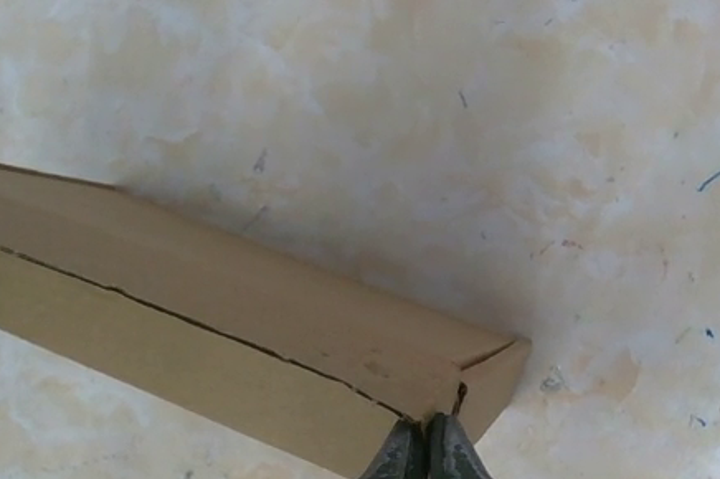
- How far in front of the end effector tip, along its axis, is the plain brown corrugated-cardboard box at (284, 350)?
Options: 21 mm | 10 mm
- 21 mm
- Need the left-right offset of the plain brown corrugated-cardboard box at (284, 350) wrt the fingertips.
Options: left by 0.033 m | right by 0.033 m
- left by 0.033 m
